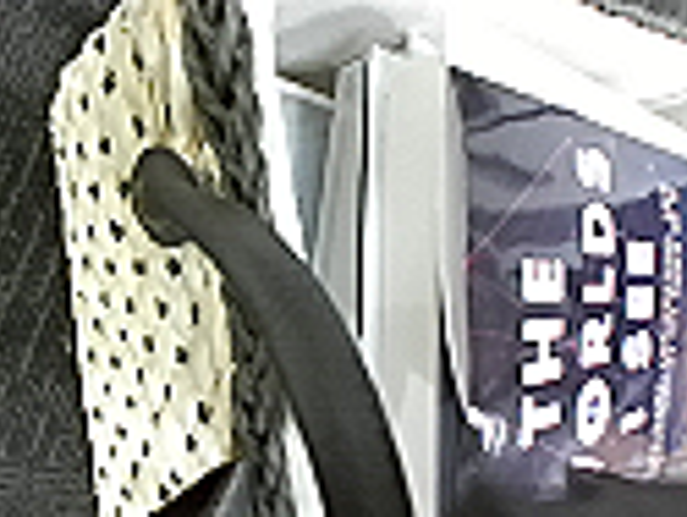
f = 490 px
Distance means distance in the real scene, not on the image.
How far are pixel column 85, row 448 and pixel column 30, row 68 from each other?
7.5 in.
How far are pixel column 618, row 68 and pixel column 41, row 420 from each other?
14.6 in.
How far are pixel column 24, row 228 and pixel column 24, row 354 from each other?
2.4 in.
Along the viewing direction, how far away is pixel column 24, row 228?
8.9 in.
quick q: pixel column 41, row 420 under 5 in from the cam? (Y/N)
N.
